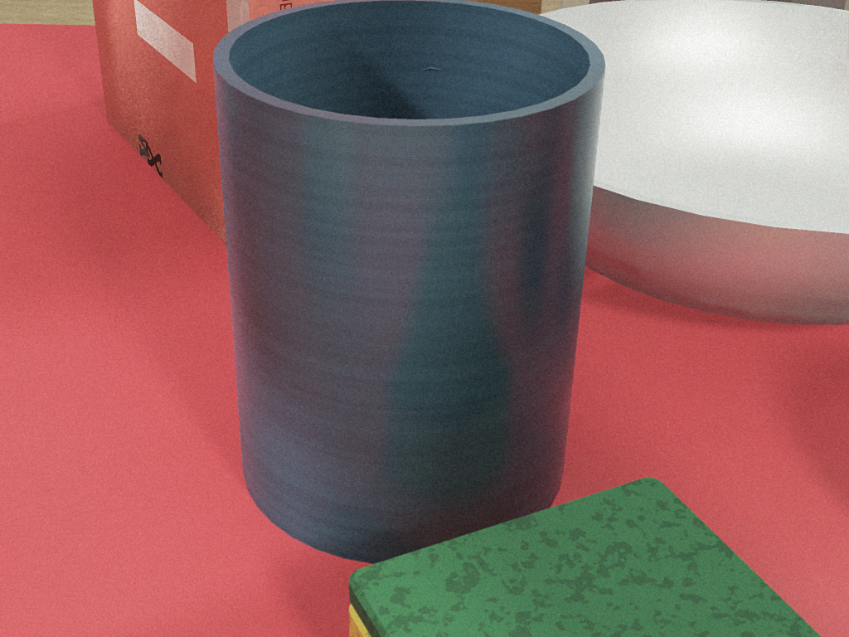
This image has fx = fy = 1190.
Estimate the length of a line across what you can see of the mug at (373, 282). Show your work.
True size ≈ 7.3 cm
Edges: (229, 282), (583, 282)
Size in the image = 583 - 229 = 354 px
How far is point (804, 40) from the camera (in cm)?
43.5
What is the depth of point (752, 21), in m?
0.438
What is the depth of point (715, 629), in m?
0.204
